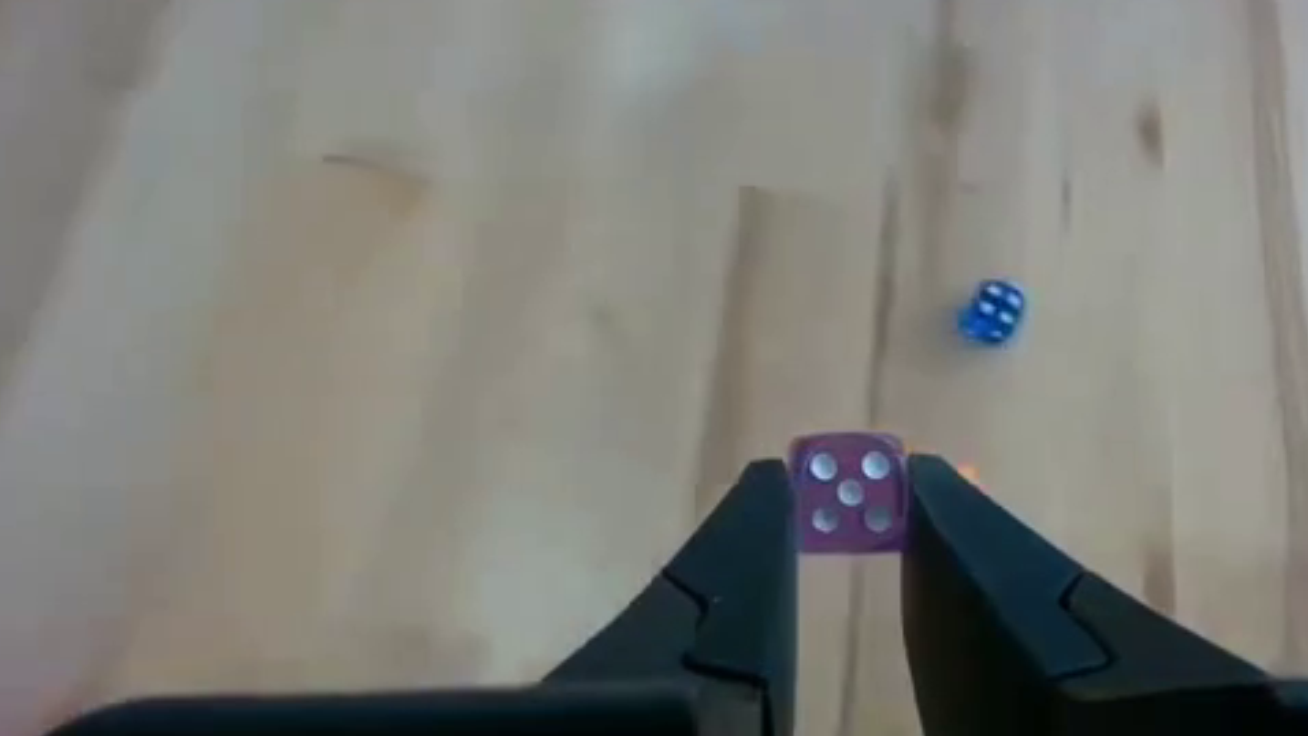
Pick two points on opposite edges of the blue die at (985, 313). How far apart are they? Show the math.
Real size ~ 1.9 cm
Edge pixels: (956, 313), (1024, 313)
Size in pixels = 1024 - 956 = 68 px
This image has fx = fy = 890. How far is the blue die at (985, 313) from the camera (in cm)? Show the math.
Distance = focal length * real size / size in pixels = 890 * 1.9 / 68 = 24.9 cm
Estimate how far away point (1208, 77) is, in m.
0.29
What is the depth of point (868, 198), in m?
0.27
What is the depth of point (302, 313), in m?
0.24
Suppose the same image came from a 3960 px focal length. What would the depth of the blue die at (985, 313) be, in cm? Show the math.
Distance = focal length * real size / size in pixels = 3960 * 1.9 / 68 = 110.6 cm
